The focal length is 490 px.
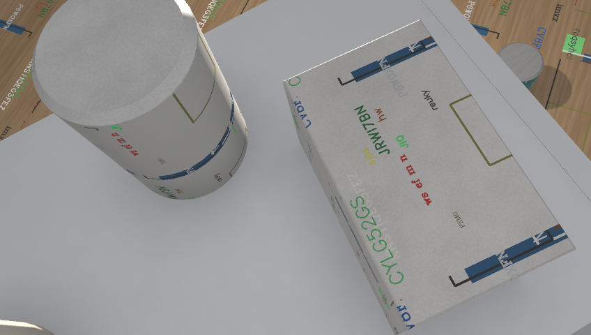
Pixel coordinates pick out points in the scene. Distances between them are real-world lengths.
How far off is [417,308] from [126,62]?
15.3cm

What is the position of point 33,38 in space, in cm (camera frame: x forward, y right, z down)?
(107.9, -57.6, -28.4)

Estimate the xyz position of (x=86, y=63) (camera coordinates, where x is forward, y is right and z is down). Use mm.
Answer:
(205, -87, -43)

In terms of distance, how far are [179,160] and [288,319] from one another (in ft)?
0.34

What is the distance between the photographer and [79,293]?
284mm

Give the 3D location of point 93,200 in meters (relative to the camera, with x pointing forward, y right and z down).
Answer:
(0.304, -0.125, 0.020)

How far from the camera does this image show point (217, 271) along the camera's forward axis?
27.9 cm

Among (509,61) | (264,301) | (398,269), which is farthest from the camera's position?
(509,61)

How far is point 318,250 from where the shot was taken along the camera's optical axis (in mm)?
276

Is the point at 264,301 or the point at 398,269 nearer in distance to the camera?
the point at 398,269

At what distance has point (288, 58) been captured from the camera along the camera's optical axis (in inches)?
12.72

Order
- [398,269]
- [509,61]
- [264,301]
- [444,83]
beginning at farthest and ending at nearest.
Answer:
[509,61]
[264,301]
[444,83]
[398,269]

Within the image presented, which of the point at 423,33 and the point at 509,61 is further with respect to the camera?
the point at 509,61

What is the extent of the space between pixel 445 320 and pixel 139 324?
16.6 cm

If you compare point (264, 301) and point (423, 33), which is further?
point (264, 301)

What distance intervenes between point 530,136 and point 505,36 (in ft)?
2.44

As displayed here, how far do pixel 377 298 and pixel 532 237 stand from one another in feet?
0.30

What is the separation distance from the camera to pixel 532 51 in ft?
2.63

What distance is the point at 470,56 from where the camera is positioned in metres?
0.31

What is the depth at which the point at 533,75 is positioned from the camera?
0.79 meters

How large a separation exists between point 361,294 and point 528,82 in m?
0.66

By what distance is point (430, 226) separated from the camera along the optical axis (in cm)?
20.1

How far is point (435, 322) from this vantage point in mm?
255
